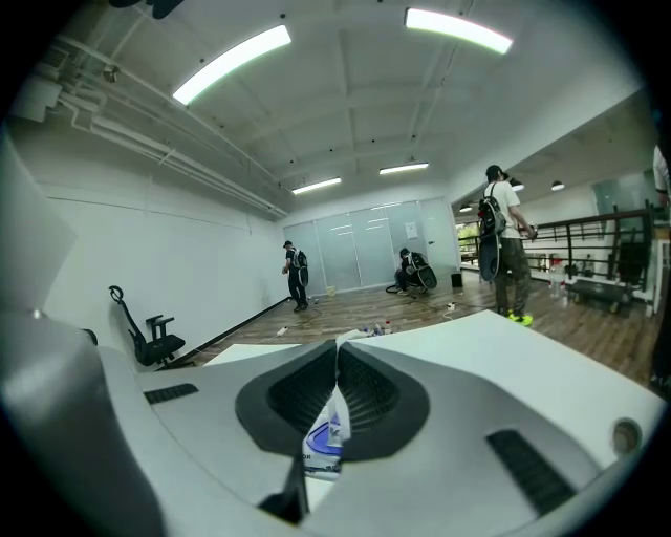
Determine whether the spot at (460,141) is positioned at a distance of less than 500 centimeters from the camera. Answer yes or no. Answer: Yes
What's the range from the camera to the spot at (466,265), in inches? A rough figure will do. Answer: 158 inches
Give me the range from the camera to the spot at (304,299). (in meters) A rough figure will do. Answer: 3.49 meters
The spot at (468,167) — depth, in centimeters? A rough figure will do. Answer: 278 centimeters
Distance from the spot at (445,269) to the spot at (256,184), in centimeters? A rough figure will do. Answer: 575 centimeters
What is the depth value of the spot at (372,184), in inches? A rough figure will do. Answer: 170 inches
